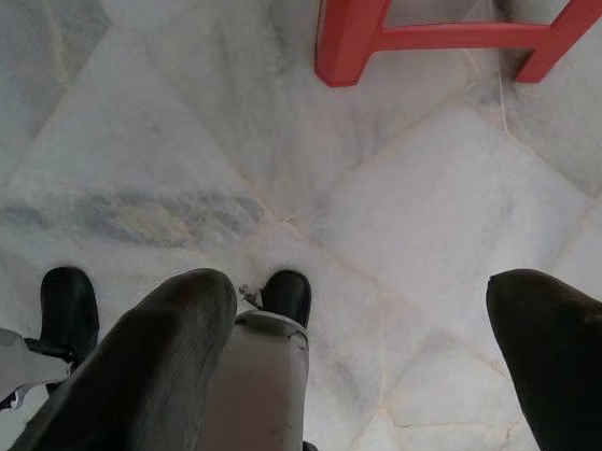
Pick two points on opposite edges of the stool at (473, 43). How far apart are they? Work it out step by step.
Actual size ~ 31.6 cm
Opposite edges: (317, 43), (574, 43)
Size in pixels = 574 - 317 = 257 px
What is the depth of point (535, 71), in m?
0.60
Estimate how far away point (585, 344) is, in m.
0.07
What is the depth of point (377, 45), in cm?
50.8
